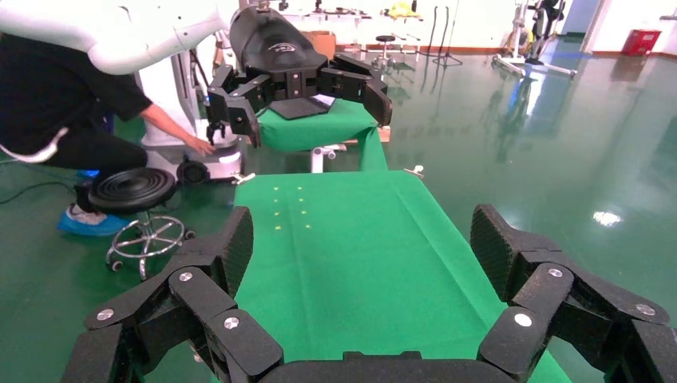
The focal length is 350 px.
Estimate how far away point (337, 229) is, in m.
0.845
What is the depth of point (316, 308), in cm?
65.0
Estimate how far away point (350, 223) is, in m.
0.866
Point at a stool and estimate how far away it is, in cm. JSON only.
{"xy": [137, 189], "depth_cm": 121.7}
